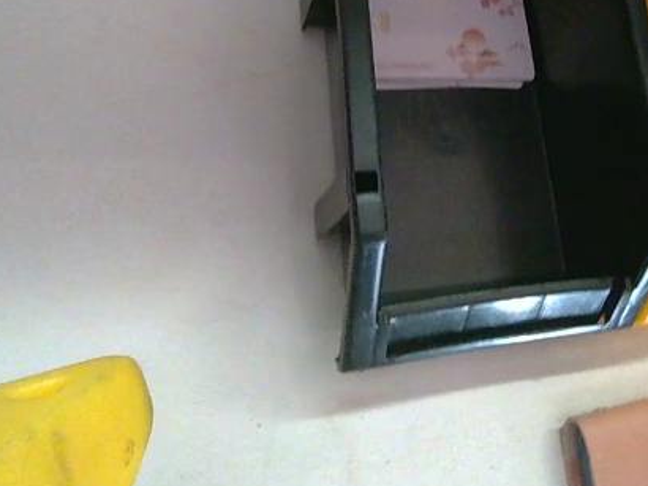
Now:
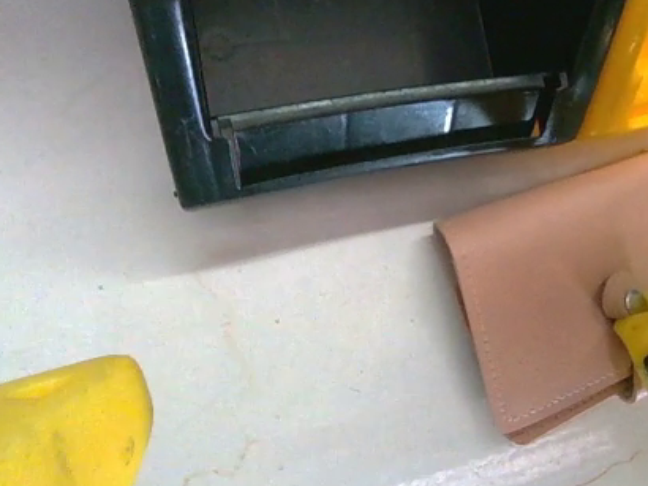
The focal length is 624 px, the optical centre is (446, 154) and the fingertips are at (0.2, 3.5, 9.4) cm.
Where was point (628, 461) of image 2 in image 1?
out of view
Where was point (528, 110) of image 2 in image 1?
[598, 303]
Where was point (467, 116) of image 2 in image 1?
[552, 307]
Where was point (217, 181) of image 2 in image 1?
[372, 354]
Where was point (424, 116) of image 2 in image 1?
[522, 307]
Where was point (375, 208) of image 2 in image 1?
[469, 369]
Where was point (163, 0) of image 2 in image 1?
[376, 242]
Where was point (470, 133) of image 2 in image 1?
[554, 320]
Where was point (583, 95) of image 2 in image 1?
[643, 296]
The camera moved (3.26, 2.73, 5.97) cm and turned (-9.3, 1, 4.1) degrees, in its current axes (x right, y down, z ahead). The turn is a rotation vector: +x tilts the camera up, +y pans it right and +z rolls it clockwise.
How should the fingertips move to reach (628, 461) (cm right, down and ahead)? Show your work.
Same point in image 1: out of view, so can't triangulate
Estimated depth ≈ 22.6 cm
Right of the camera = (x - centre x) × depth / focal length = (628 - 446) × 22.6 / 624 = 6.6 cm
Down from the camera = (y - centre y) × depth / focal length = (461 - 154) × 22.6 / 624 = 11.1 cm
Offset = (right, down, depth) - fingertips = (6.6, 11.1, 22.6) - (0.2, 3.5, 9.4) = (6.4, 7.6, 13.2) cm
Between the fingers? no
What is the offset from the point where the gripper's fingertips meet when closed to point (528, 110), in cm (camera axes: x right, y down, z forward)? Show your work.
Same point in image 1: (598, 303)
Lens distortion: small
With the camera's turn undone = (598, 303) rotated by (9.3, -1, -4.1) degrees = (589, 188)
Shift in y = 188 - 110 = 78 px
Pixels from centre = 188 - 154 = 34 px
Depth = (focal length × move down - pixels from centre × move ahead) / shift = (624 × 2.73 - 34 × 5.97) / 78 = (1703.52 - 202.98) / 78 = 1500.54 / 78 = 19.2 cm
Right of the camera = (x - centre x) × depth / focal length = (528 - 446) × 19.2 / 624 = 2.5 cm
Down from the camera = (y - centre y) × depth / focal length = (110 - 154) × 19.2 / 624 = -1.4 cm
Offset = (right, down, depth) - fingertips = (2.5, -1.4, 19.2) - (0.2, 3.5, 9.4) = (2.3, -4.9, 9.8) cm
Between the fingers? no
